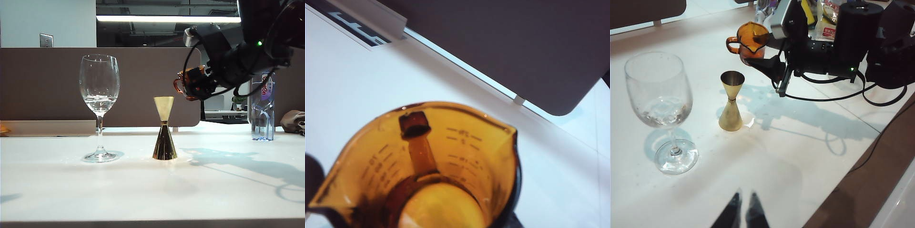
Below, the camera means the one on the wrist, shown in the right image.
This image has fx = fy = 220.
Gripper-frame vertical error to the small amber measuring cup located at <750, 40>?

0.6 cm up

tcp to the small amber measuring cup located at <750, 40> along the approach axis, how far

About 34.3 cm

